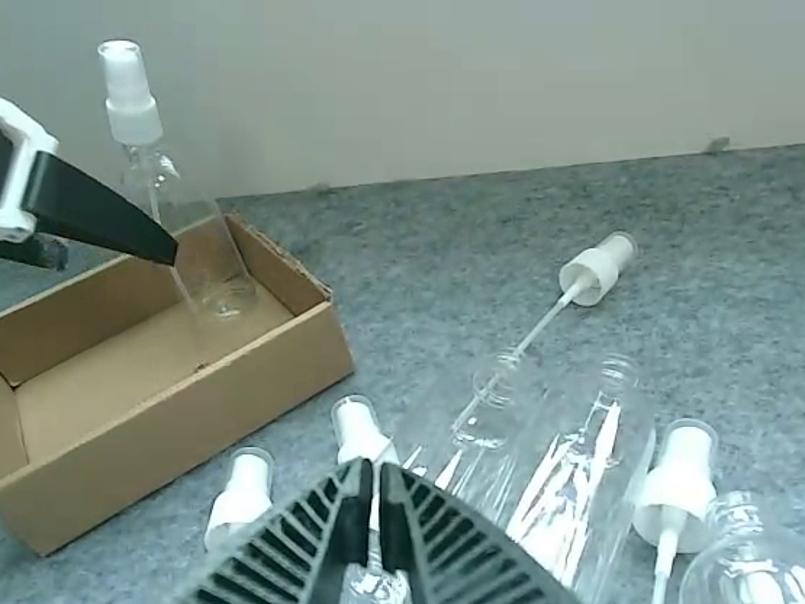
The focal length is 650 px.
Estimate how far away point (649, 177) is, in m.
0.384
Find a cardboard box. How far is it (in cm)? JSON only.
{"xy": [103, 398], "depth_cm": 33.8}
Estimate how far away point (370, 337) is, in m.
0.328
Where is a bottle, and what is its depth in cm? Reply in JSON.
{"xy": [212, 279], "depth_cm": 38.0}
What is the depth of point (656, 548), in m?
0.208
